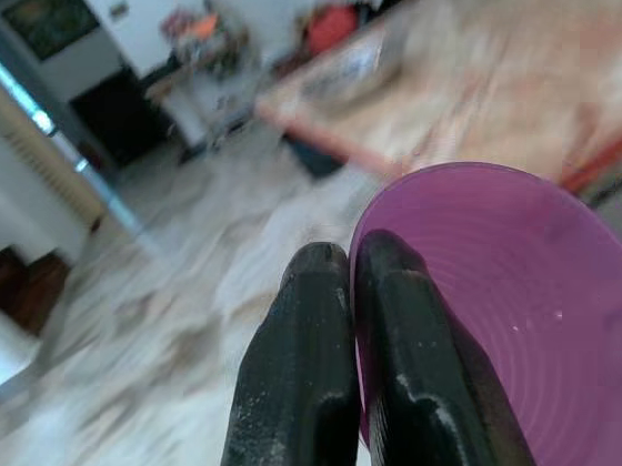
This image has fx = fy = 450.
Can you tell how far point [575, 401] is from the camera? Report lengths in cm. Round it. Format: JSON
Answer:
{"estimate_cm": 11}
What is the distance between the camera and the purple bowl at [512, 325]? Report lengths in cm. Round it. Format: JSON
Answer:
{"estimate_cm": 13}
Point [561, 125] farther than point [572, 373] by? Report lengths in cm. Round it. Format: JSON
Answer:
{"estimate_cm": 23}
